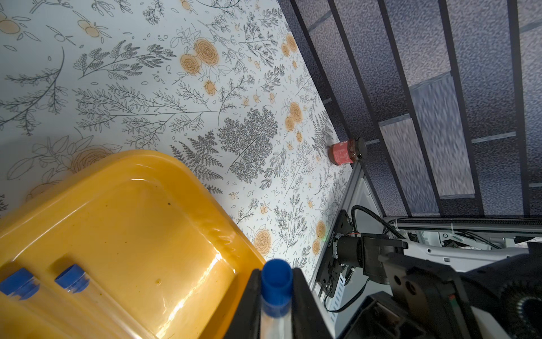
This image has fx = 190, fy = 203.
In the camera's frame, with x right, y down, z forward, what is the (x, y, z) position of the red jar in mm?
(183, -37, 476)
